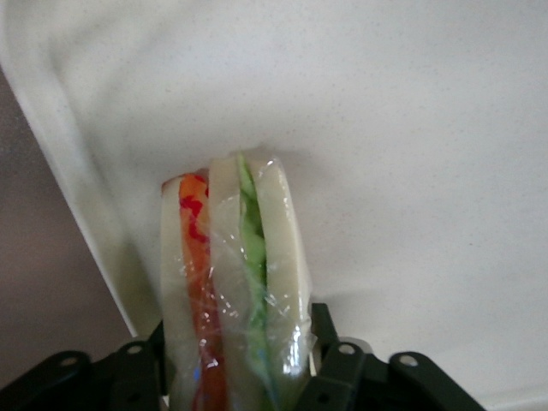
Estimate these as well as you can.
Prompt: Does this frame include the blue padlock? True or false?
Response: false

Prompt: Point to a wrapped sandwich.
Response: (235, 283)

